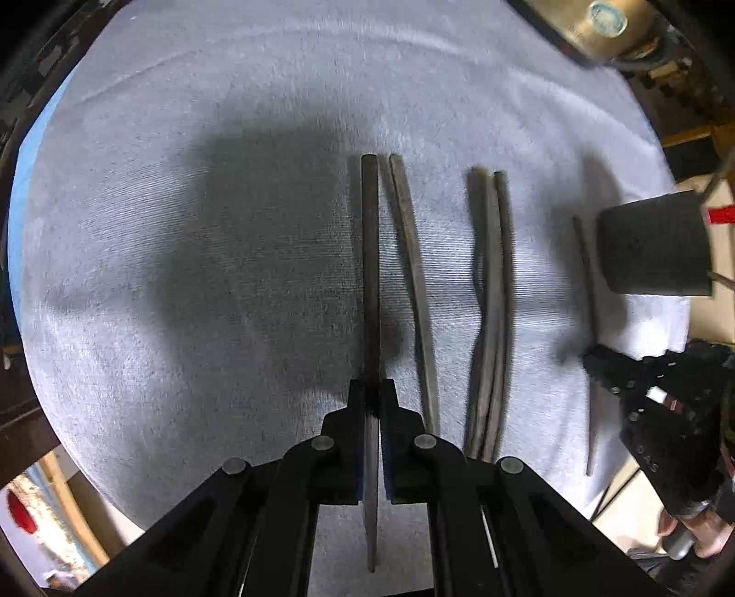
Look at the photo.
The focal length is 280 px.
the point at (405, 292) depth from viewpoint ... 11cm
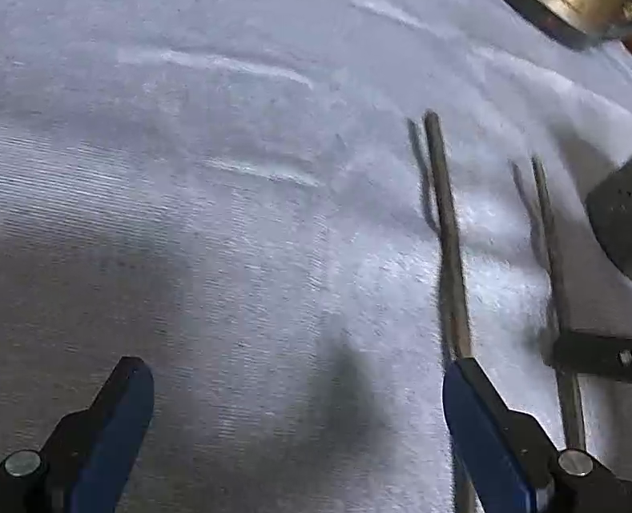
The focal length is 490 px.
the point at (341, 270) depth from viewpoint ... 18cm
